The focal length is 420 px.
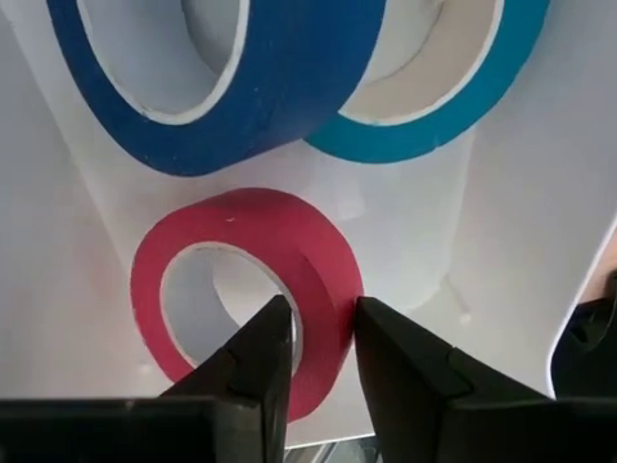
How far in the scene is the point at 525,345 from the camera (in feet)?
0.441

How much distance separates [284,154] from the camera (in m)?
0.137

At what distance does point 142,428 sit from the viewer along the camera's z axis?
35mm

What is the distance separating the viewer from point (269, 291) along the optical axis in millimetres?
170

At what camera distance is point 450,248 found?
171 millimetres

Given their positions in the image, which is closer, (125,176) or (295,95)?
(295,95)

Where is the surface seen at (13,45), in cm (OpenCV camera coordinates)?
(-7.8, -4.9, 10.5)

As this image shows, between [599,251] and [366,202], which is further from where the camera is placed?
[366,202]

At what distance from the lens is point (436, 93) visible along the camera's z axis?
0.102m

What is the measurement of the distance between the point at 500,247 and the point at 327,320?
0.073 m

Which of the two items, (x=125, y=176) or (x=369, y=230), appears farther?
(x=369, y=230)

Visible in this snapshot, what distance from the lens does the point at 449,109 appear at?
10.2cm

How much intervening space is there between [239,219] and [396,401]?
5.4 centimetres

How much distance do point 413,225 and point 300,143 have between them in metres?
0.058

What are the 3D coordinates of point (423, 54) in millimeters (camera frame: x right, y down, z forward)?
(32, -49, 117)

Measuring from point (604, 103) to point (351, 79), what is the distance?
0.056 metres

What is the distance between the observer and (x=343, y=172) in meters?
0.145

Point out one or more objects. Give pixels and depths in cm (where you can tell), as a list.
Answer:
- light blue roll (447, 104): 10.1 cm
- red tape roll (241, 220): 10.2 cm
- dark blue roll (189, 104)
